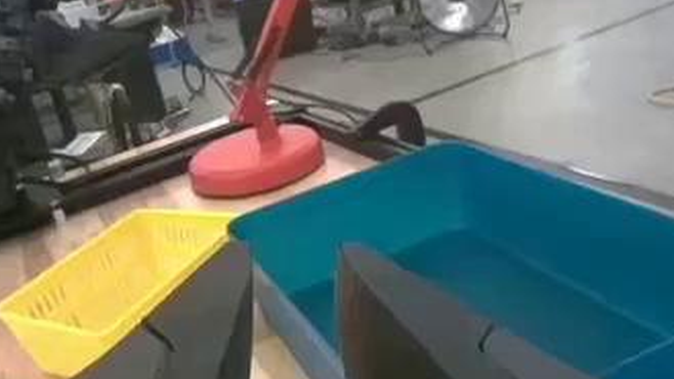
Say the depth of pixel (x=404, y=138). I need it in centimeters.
72.7 centimeters.

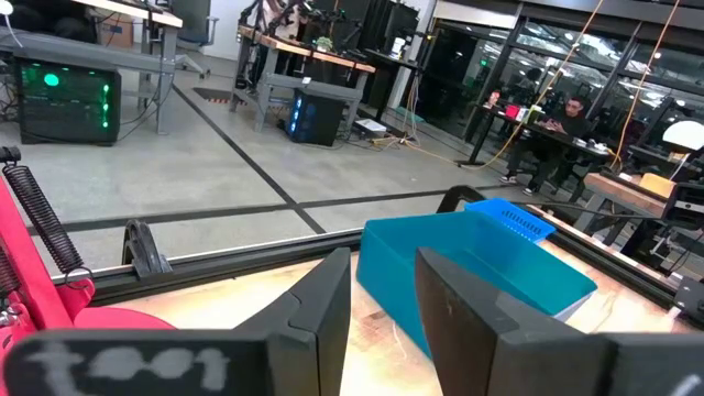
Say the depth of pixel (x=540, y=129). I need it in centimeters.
342.7 centimeters.

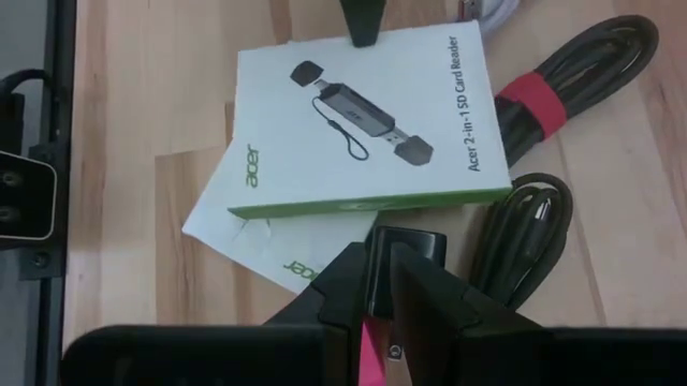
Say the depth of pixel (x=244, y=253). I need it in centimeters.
17.0 centimeters.

